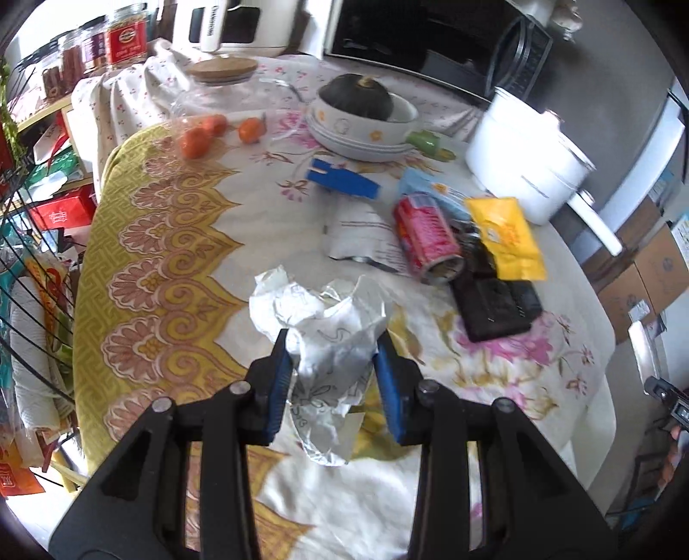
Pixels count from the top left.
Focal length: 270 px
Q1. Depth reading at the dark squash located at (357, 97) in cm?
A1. ~28.4 centimeters

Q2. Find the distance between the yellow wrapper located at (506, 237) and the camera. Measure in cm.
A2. ~24.3 centimeters

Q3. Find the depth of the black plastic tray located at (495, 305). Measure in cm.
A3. ~21.1 centimeters

